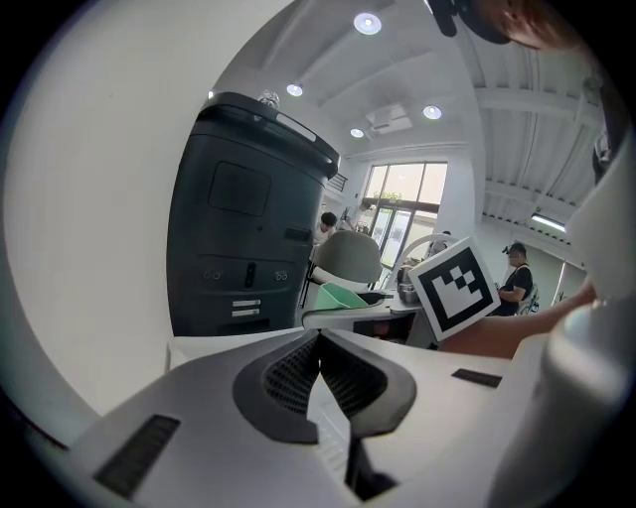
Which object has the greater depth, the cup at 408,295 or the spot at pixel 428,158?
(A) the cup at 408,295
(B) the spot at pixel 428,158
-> (B)
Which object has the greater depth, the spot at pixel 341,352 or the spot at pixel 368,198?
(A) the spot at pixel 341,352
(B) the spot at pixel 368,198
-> (B)
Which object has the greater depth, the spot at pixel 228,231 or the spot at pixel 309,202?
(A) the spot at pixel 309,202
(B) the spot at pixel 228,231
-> (A)
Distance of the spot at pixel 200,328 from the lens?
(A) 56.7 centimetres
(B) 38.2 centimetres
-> (B)
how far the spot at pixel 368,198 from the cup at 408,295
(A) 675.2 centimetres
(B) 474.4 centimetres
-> (A)
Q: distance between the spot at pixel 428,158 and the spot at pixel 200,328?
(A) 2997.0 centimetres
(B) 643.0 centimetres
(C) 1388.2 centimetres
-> (B)
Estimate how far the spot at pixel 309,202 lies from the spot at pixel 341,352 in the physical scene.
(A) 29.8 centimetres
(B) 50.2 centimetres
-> (B)
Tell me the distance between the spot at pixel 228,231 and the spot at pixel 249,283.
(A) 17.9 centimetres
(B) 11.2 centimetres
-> (A)
